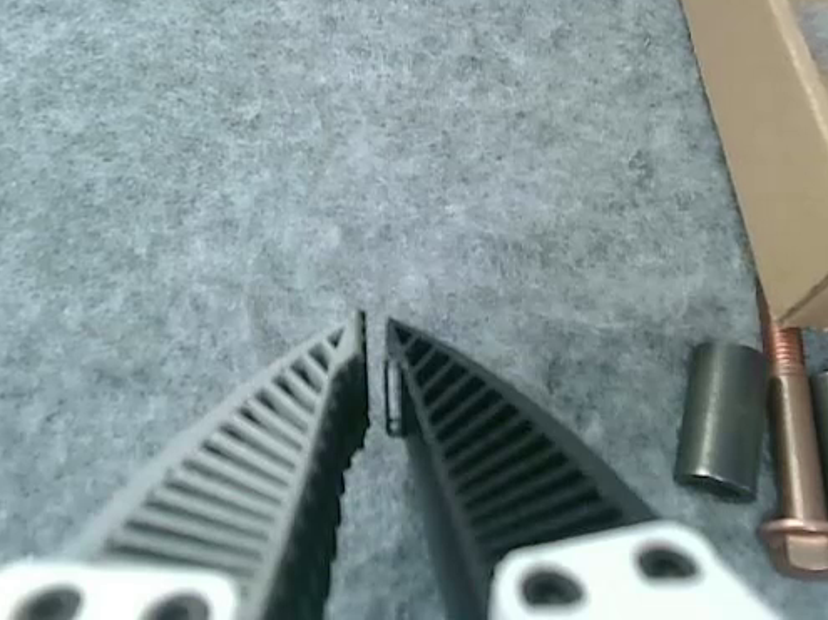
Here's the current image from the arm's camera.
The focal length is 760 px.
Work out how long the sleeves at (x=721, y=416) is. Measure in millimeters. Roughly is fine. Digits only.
32
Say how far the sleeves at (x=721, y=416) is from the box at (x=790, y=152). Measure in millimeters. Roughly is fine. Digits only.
62
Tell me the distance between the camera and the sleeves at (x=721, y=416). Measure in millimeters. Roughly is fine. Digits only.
161
